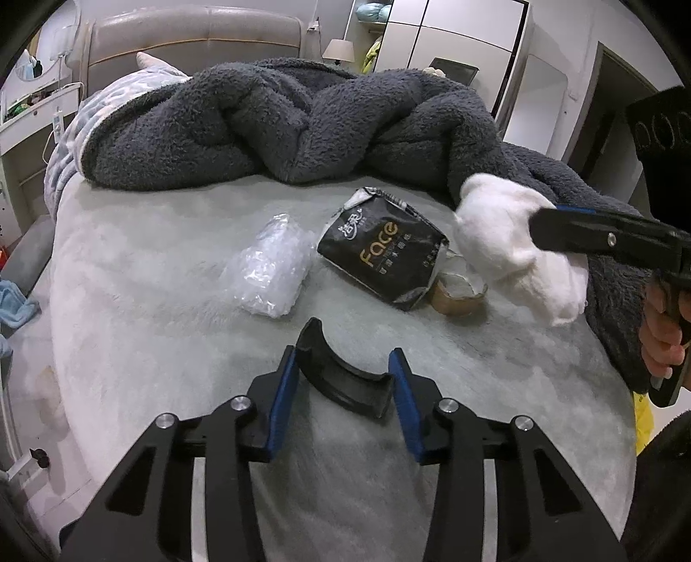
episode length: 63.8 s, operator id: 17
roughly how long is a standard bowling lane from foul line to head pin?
about 60 feet
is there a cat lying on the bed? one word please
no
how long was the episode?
the episode lasted 63.8 seconds.
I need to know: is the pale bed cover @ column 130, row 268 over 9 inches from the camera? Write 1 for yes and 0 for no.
0
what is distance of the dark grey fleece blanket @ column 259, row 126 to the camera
8.7 inches.
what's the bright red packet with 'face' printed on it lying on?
the packet's black, and it's on the bed
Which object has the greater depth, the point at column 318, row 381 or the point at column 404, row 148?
The point at column 404, row 148.
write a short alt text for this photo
a black gripper reaches toward a curved dark piece on a bed with a few small items scattered around.
